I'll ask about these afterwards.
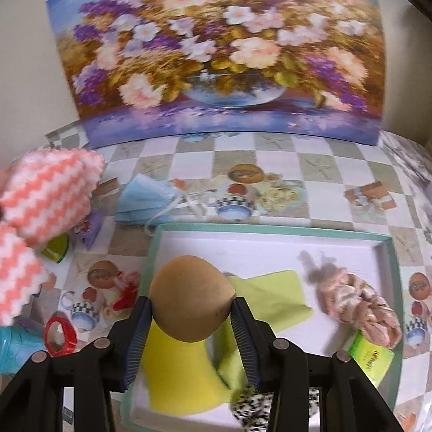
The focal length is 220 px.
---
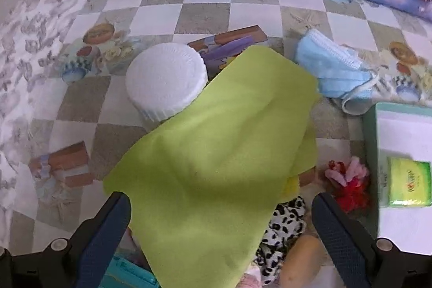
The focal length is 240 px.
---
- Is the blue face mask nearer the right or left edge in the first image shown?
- left
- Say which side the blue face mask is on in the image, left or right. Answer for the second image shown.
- right
